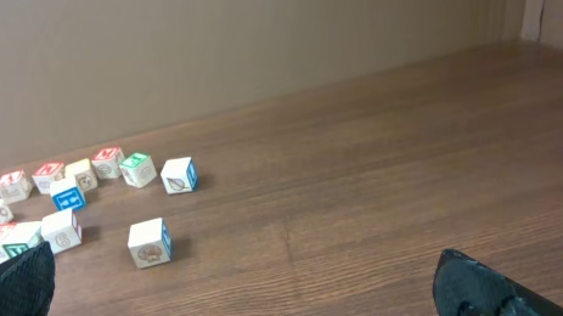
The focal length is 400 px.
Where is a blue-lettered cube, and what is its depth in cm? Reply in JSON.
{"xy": [179, 171], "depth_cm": 44.4}
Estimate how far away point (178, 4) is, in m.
0.557
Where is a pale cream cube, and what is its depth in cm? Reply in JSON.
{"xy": [60, 231], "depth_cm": 39.5}
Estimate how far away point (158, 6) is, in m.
0.555
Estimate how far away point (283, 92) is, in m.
0.640
